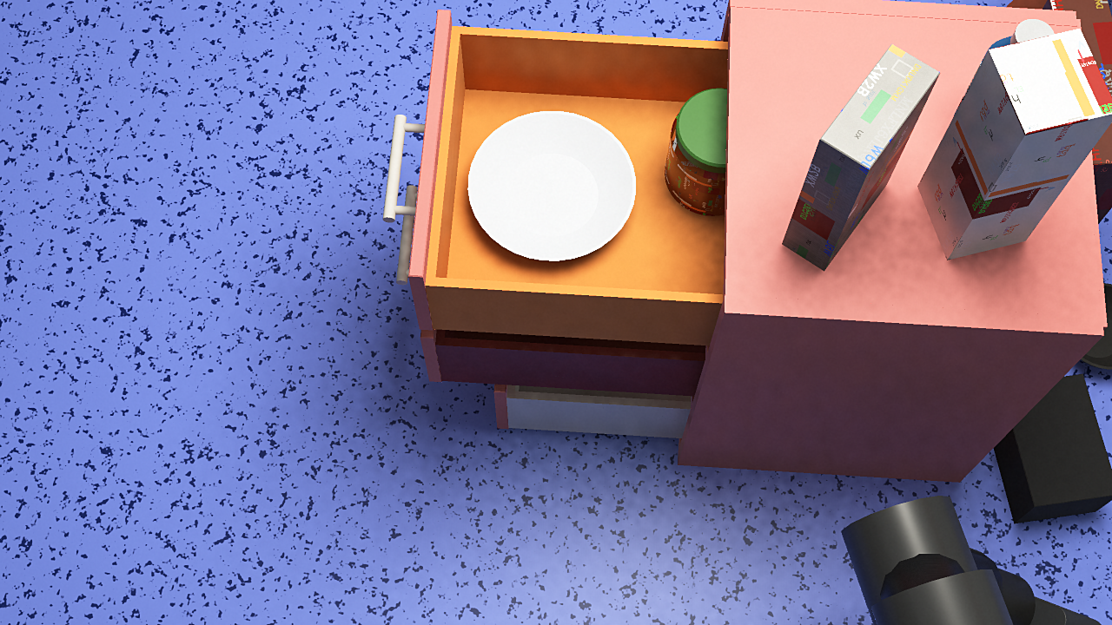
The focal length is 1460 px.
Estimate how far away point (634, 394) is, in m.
1.582
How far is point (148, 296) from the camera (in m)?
1.640
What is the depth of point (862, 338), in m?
1.202
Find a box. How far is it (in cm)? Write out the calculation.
Pixel: (1055, 457)
Endpoints: (998, 466), (1102, 438)
Size in pixels = sqrt((1102 - 998)^2 + (466 - 438)^2) = 108 px
Physical size ≈ 10.9 cm
Depth = focal length * physical size / size in pixels = 1460 * 10.9 / 108 = 147.4 cm
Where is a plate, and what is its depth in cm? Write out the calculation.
Pixel: (552, 186)
Endpoints: (468, 185), (635, 185)
Size in pixels = 635 - 468 = 167 px
Physical size ≈ 15.3 cm
Depth = focal length * physical size / size in pixels = 1460 * 15.3 / 167 = 133.8 cm
